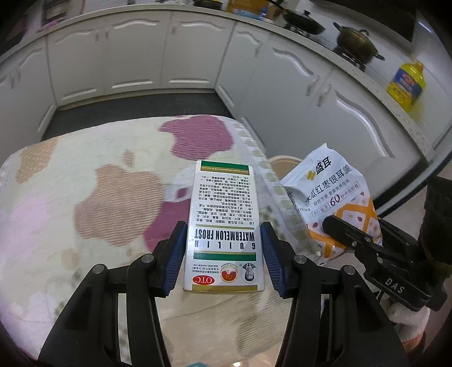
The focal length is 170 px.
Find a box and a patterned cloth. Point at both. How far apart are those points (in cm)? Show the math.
Box: at (225, 226), depth ~ 11.3 cm
Patterned cloth: at (85, 198), depth ~ 17.4 cm
Offset in the image plane ~ 18.2 cm
Depth offset = 17.4 - 11.3 = 6.1 cm
Straight-line distance = sqrt(offset in the image plane**2 + depth offset**2) = sqrt(18.2**2 + 6.1**2) = 19.2 cm
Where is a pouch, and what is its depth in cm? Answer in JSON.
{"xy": [336, 198], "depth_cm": 14.9}
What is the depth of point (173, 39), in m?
0.84
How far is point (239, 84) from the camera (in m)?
1.01
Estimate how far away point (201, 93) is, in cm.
133.2
